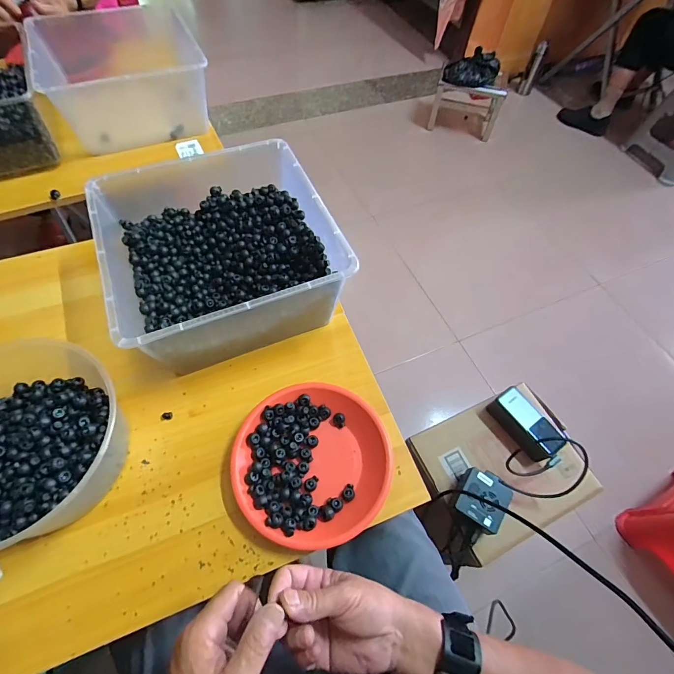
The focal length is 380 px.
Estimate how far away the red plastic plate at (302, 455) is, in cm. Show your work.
Edge pixels: (311, 382), (311, 552)
Actual size ≈ 22.0 cm
Apparent size = 552 - 382 = 170 px
Distance = focal length · actual size / apparent size = 380 · 22.0 / 170 = 49.2 cm
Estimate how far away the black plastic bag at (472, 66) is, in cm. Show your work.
Edge pixels: (444, 67), (500, 67)
Actual size ≈ 20.3 cm
Apparent size = 500 - 444 = 56 px
Distance = focal length · actual size / apparent size = 380 · 20.3 / 56 = 137.8 cm
